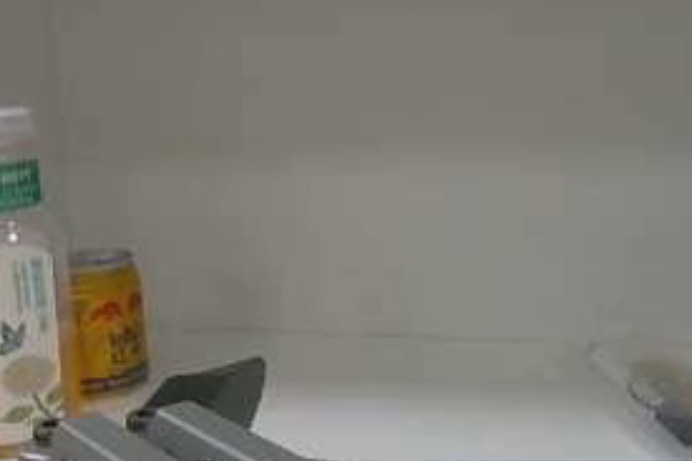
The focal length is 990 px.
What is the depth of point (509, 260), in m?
0.727
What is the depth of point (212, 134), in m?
0.762
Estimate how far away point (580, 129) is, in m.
0.701
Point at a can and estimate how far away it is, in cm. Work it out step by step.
Position in the image: (104, 280)
Endpoints: (102, 250), (117, 388)
Span in pixels = √((117 - 102)² + (388 - 250)²) = 139 px
True span ≈ 9.3 cm
Distance = focal length · true span / span in pixels = 990 · 9.3 / 139 = 66.2 cm
